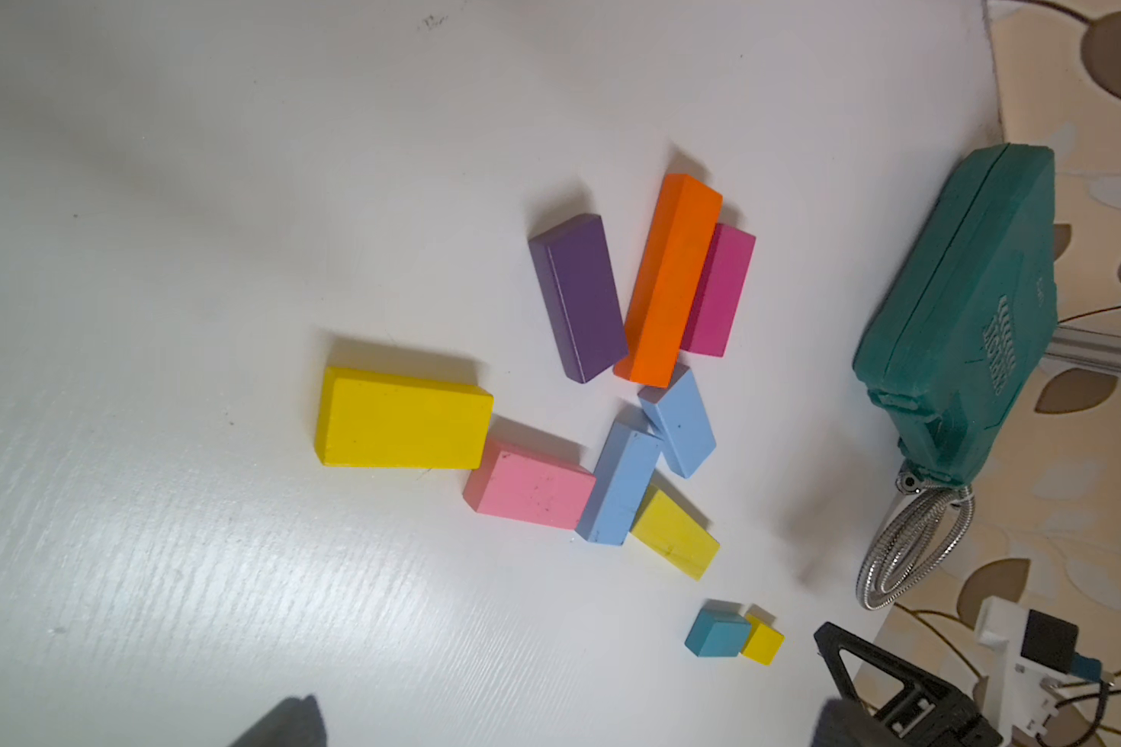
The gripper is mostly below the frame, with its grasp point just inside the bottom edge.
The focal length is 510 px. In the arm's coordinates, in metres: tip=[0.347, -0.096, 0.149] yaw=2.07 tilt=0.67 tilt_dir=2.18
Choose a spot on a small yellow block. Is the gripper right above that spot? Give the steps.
Small yellow block: at (390, 421)
Where the gripper would land: (350, 463)
Gap right in the image ≈ 0.012 m
Gap up in the image ≈ 0.017 m
Image right, in the arm's axes = (cos(yaw), sin(yaw)) = (cos(2.07), sin(2.07)) = (-0.479, 0.878)
Image up, in the arm's axes = (-sin(yaw), cos(yaw)) = (-0.878, -0.479)
Move = gap right × image right + gap up × image up = 0.012 × (-0.479, 0.878) + 0.017 × (-0.878, -0.479) = (-0.021, 0.002) m
Target = tip + move = (0.347, -0.096) + (-0.021, 0.002) = (0.326, -0.094) m
Length of the move = √((-0.021)² + 0.002²) = 0.021 m
Lined up (within 0.02 m)? 0.021 ≥ 0.02, so no
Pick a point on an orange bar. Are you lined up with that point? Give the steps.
Orange bar: at (689, 204)
Where the gripper would land: (350, 463)
Gap right in the image ≈ 0.155 m
Gap up in the image ≈ 0.083 m
Image right, in the arm's axes = (cos(yaw), sin(yaw)) = (cos(2.07), sin(2.07)) = (-0.479, 0.878)
Image up, in the arm's axes = (-sin(yaw), cos(yaw)) = (-0.878, -0.479)
Move = gap right × image right + gap up × image up = 0.155 × (-0.479, 0.878) + 0.083 × (-0.878, -0.479) = (-0.147, 0.096) m
Target = tip + move = (0.347, -0.096) + (-0.147, 0.096) = (0.200, 0.000) m
Length of the move = √((-0.147)² + 0.096²) = 0.176 m
Lined up (within 0.02 m)? 0.176 ≥ 0.02, so no
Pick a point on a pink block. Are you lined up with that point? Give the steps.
Pink block: at (725, 271)
Where the gripper would land: (350, 463)
Gap right in the image ≈ 0.183 m
Gap up in the image ≈ 0.054 m
Image right, in the arm's axes = (cos(yaw), sin(yaw)) = (cos(2.07), sin(2.07)) = (-0.479, 0.878)
Image up, in the arm's axes = (-sin(yaw), cos(yaw)) = (-0.878, -0.479)
Move = gap right × image right + gap up × image up = 0.183 × (-0.479, 0.878) + 0.054 × (-0.878, -0.479) = (-0.135, 0.135) m
Target = tip + move = (0.347, -0.096) + (-0.135, 0.135) = (0.212, 0.039) m
Length of the move = √((-0.135)² + 0.135²) = 0.191 m
Lined up (within 0.02 m)? 0.191 ≥ 0.02, so no
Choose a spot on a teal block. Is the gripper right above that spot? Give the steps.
Teal block: at (720, 630)
Where the gripper would land: (350, 463)
Gap right in the image ≈ 0.228 m
Gap up in the image ≈ -0.192 m
Image right, in the arm's axes = (cos(yaw), sin(yaw)) = (cos(2.07), sin(2.07)) = (-0.479, 0.878)
Image up, in the arm's axes = (-sin(yaw), cos(yaw)) = (-0.878, -0.479)
Move = gap right × image right + gap up × image up = 0.228 × (-0.479, 0.878) + (-0.192) × (-0.878, -0.479) = (0.059, 0.292) m
Target = tip + move = (0.347, -0.096) + (0.059, 0.292) = (0.406, 0.196) m
Length of the move = √(0.059² + 0.292²) = 0.298 m
Lined up (within 0.02 m)? 0.298 ≥ 0.02, so no
